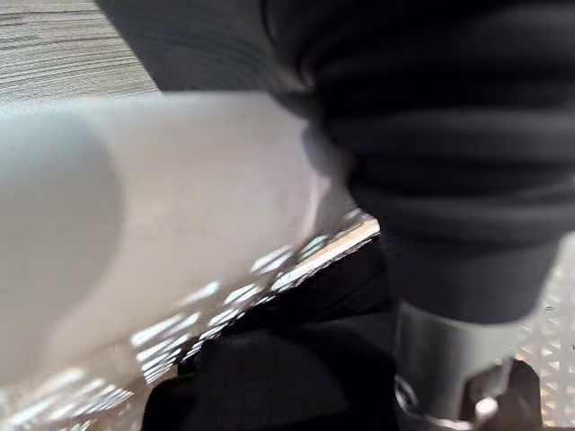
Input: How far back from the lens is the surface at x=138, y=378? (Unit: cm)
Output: about 9.5 cm
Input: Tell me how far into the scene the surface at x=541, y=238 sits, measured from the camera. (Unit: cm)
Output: about 5.8 cm
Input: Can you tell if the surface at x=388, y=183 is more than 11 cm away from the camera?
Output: no
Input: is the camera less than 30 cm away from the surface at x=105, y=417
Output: yes
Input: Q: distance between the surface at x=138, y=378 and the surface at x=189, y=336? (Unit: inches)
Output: about 0.9 in
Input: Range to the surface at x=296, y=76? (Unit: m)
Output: about 0.056 m
